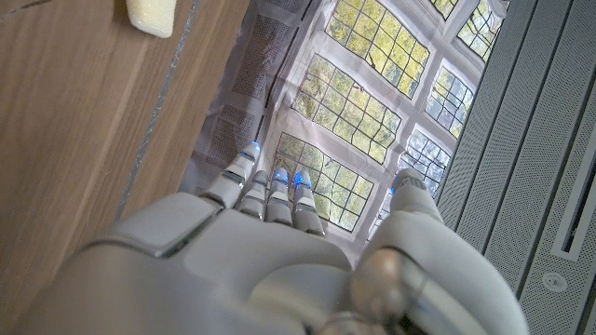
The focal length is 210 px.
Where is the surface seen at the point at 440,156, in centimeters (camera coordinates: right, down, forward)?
(50.3, -6.0, 74.8)

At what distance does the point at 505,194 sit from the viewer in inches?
46.63

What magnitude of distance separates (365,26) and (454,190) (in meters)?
1.337

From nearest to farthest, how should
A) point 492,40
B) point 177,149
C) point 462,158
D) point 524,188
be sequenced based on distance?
1. point 177,149
2. point 492,40
3. point 524,188
4. point 462,158

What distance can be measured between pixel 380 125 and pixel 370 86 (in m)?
0.115

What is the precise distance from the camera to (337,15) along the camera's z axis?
23.25 inches

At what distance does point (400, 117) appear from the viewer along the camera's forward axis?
2.212 feet

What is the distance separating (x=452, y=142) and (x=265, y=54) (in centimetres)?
69.8

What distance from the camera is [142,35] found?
0.239m

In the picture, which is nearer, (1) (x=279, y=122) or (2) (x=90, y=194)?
(2) (x=90, y=194)

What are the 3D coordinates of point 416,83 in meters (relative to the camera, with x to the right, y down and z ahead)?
(0.377, -0.278, 0.679)

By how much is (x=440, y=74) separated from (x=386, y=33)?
24.3 centimetres

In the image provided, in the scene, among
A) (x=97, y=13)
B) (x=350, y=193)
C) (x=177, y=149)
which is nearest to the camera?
(x=97, y=13)

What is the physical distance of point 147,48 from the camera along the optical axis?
0.842ft

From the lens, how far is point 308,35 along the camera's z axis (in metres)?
0.569

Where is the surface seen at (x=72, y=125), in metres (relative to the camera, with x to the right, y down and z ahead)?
(-0.217, -0.043, 0.196)

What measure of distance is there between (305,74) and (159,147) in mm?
390

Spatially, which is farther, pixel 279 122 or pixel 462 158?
pixel 462 158

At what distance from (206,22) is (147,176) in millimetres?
281

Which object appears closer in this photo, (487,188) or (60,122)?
(60,122)

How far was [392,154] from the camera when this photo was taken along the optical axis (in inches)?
27.02

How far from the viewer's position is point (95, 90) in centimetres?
20.6

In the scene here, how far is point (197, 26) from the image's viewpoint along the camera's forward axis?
35.7 cm
